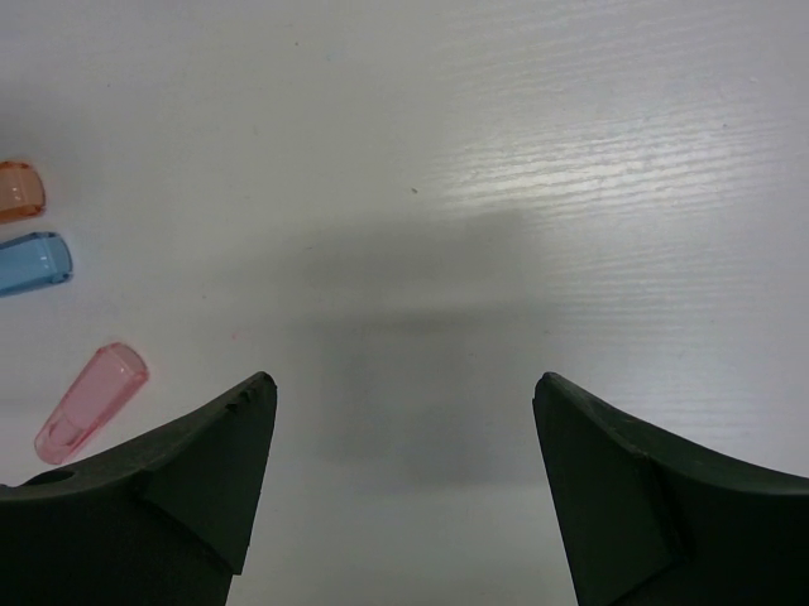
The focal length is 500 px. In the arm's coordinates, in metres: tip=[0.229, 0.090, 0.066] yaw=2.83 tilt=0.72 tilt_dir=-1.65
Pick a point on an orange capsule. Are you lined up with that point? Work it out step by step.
Orange capsule: at (20, 183)
Spot straight below the gripper: (436, 333)
Error right in the picture ≈ -0.205 m
Error up in the picture ≈ 0.071 m
Picture right, in the arm's axes = (cos(yaw), sin(yaw)) = (cos(2.83), sin(2.83)) = (-0.952, 0.307)
Picture up, in the arm's axes = (-sin(yaw), cos(yaw)) = (-0.307, -0.952)
Move = error right × picture right + error up × picture up = -0.205 × (-0.952, 0.307) + 0.071 × (-0.307, -0.952) = (0.173, -0.131) m
New position = tip + move = (0.229, 0.090) + (0.173, -0.131) = (0.402, -0.041) m
Length of the move = √(0.173² + (-0.131)²) = 0.217 m
Lined up (within 0.02 m)? 0.217 ≥ 0.02, so no
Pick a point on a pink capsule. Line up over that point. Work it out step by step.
Pink capsule: at (116, 371)
Spot straight below the gripper: (436, 333)
Error right in the picture ≈ -0.162 m
Error up in the picture ≈ -0.024 m
Picture right, in the arm's axes = (cos(yaw), sin(yaw)) = (cos(2.83), sin(2.83)) = (-0.952, 0.307)
Picture up, in the arm's axes = (-sin(yaw), cos(yaw)) = (-0.307, -0.952)
Move = error right × picture right + error up × picture up = -0.162 × (-0.952, 0.307) + (-0.024) × (-0.307, -0.952) = (0.162, -0.027) m
New position = tip + move = (0.229, 0.090) + (0.162, -0.027) = (0.391, 0.063) m
Length of the move = √(0.162² + (-0.027)²) = 0.164 m
Lined up already (within 0.02 m)? 0.164 ≥ 0.02, so no
